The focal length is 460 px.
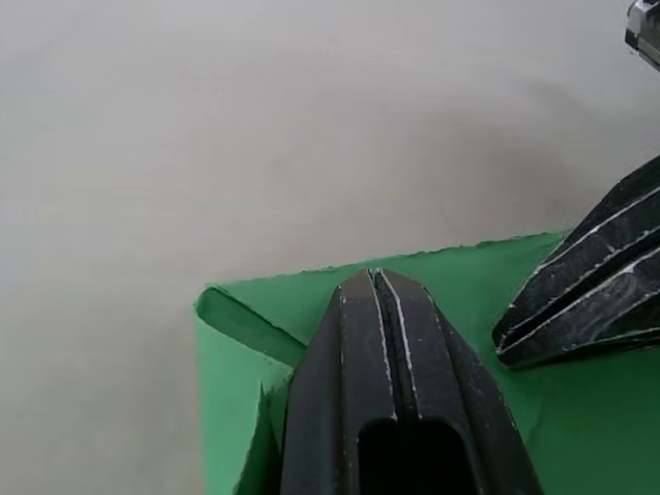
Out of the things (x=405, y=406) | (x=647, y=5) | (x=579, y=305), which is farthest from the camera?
(x=647, y=5)

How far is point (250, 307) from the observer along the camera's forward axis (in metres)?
0.099

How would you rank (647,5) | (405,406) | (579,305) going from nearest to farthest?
(405,406) < (579,305) < (647,5)

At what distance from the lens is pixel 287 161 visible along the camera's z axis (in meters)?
0.148

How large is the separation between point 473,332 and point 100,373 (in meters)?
0.084

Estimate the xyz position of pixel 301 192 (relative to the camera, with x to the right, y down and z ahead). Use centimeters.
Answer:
(-0.8, -1.6, 14.0)

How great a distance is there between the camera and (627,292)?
7.8 centimetres

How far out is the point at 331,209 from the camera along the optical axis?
136 millimetres

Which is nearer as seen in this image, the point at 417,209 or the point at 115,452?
the point at 115,452

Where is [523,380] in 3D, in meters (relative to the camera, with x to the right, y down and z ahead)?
(0.041, 0.028, 0.095)

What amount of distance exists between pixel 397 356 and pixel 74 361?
81mm

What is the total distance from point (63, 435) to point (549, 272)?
107 millimetres

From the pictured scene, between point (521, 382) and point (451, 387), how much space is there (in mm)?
43

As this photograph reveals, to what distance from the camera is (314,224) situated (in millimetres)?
132

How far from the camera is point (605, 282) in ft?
0.268

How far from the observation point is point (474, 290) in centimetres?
10.6

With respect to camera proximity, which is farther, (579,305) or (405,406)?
(579,305)

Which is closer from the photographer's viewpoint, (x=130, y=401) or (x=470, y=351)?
(x=470, y=351)

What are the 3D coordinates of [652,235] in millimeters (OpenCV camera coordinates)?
(57, -2, 79)

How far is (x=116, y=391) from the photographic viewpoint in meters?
0.102

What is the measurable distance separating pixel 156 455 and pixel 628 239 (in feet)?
0.333

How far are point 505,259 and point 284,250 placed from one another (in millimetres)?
57

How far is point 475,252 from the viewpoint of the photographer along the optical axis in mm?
115
